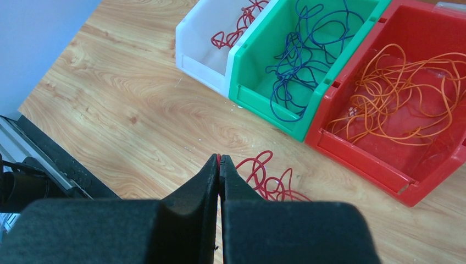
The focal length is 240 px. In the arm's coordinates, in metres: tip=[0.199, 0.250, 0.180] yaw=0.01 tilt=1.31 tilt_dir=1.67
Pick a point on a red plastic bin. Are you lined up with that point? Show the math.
Red plastic bin: pixel (411, 24)
Spot straight below the gripper: (269, 200)
Gap right in the image ≈ 0.179 m
Gap up in the image ≈ 0.168 m
Image right, in the arm's axes = (cos(yaw), sin(yaw)) = (cos(0.01), sin(0.01)) = (1.000, 0.010)
Image up, in the arm's axes = (-sin(yaw), cos(yaw)) = (-0.010, 1.000)
Move = gap right * image right + gap up * image up = 0.179 * (1.000, 0.010) + 0.168 * (-0.010, 1.000) = (0.177, 0.170) m
Goal = tip + move = (0.199, 0.250) + (0.177, 0.170) = (0.376, 0.420) m
Length of the move = sqrt(0.177^2 + 0.170^2) = 0.245 m
Lined up (within 0.02 m)? 0.245 >= 0.02, so no
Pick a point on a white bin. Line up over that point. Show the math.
White bin: pixel (212, 16)
Spot straight below the gripper: (269, 200)
Gap right in the image ≈ -0.064 m
Gap up in the image ≈ 0.282 m
Image right, in the arm's axes = (cos(yaw), sin(yaw)) = (cos(0.01), sin(0.01)) = (1.000, 0.010)
Image up, in the arm's axes = (-sin(yaw), cos(yaw)) = (-0.010, 1.000)
Move = gap right * image right + gap up * image up = -0.064 * (1.000, 0.010) + 0.282 * (-0.010, 1.000) = (-0.067, 0.281) m
Goal = tip + move = (0.199, 0.250) + (-0.067, 0.281) = (0.132, 0.531) m
Length of the move = sqrt((-0.067)^2 + 0.281^2) = 0.289 m
Already lined up (within 0.02 m)? 0.289 >= 0.02, so no
